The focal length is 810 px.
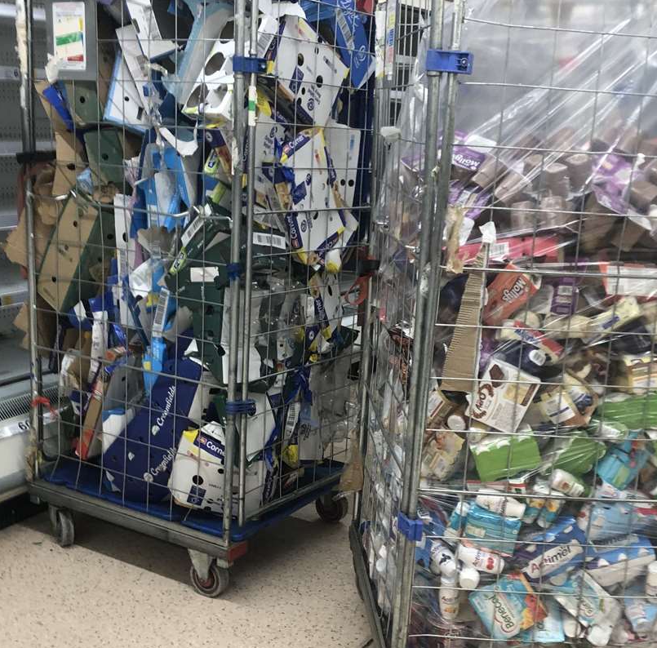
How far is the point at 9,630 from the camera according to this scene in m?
2.30

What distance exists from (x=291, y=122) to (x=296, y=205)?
0.25 m

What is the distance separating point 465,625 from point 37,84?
6.72 ft

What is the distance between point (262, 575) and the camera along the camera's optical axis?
2660 mm

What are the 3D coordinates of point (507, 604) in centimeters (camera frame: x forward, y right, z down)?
(186, 40, 63)

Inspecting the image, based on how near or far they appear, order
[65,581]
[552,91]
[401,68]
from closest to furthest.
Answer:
[552,91]
[401,68]
[65,581]

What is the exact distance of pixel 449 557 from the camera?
186 centimetres

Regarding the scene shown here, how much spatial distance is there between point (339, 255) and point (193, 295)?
525 mm

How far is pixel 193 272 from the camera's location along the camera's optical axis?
7.81 ft

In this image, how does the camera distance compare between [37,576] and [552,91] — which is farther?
[37,576]

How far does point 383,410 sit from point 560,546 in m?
0.58

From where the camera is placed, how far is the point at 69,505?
267cm

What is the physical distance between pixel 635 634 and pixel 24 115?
7.69 ft

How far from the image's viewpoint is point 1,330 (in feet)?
11.3

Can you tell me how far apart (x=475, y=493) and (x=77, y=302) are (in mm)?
1550

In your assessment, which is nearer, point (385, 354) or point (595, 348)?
point (595, 348)

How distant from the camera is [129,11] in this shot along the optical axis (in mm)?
2317

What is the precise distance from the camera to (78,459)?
2.80 metres

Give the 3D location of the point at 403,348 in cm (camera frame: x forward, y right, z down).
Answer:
(193, 18, 6)

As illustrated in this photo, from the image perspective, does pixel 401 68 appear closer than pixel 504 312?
No

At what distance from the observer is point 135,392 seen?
8.80ft

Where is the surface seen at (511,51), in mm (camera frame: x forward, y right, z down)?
(1694, 390, -582)

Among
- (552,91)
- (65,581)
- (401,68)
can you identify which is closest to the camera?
(552,91)
